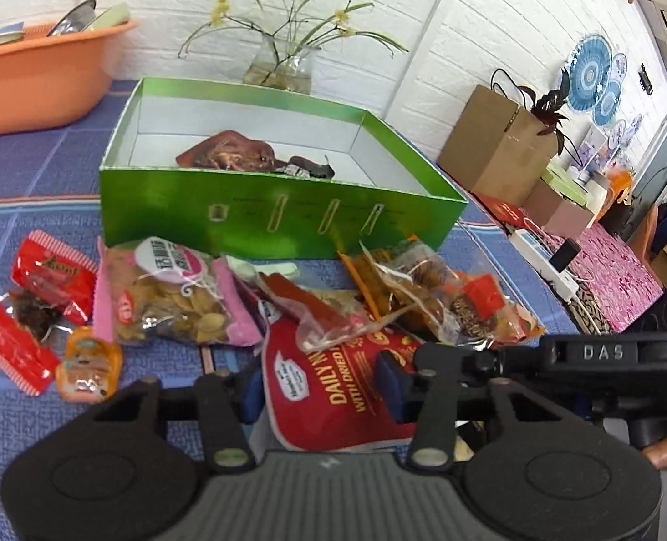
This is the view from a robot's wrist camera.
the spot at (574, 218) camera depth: 84.9 centimetres
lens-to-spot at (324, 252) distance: 25.6 centimetres
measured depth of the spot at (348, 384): 15.4 centimetres
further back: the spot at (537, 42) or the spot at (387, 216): the spot at (537, 42)
